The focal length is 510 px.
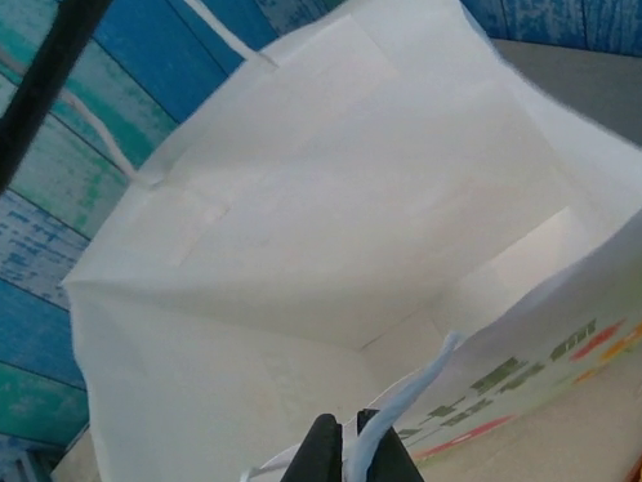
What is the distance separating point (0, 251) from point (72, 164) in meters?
0.112

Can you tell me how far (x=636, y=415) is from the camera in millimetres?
323

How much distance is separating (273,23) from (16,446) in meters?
0.591

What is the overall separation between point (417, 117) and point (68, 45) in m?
0.143

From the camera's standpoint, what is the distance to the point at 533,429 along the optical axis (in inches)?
13.76

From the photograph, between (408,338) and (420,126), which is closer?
(420,126)

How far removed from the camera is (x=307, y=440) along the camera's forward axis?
0.257ft

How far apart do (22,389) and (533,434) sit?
1.793 feet

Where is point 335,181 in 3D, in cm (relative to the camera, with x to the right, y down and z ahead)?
(0.8, -3.1, 26.1)

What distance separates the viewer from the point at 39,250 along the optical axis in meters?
0.536

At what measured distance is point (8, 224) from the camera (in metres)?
0.507

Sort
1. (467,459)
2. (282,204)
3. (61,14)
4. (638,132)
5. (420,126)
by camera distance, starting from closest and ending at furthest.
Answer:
(61,14), (420,126), (282,204), (467,459), (638,132)

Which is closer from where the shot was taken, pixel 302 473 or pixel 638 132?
pixel 302 473

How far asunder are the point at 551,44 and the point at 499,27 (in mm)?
66

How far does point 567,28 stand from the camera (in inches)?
20.93

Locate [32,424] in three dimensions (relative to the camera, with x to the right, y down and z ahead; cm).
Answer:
(-34.5, 22.0, 60.5)

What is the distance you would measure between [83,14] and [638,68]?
19.54 inches

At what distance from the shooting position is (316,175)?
0.257m

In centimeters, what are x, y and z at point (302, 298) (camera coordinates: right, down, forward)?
(-1.2, 3.6, 31.8)

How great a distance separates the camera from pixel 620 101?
1.505 feet

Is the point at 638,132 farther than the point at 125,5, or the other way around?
the point at 125,5

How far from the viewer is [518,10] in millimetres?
559

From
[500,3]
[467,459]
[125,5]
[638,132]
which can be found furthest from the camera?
[500,3]
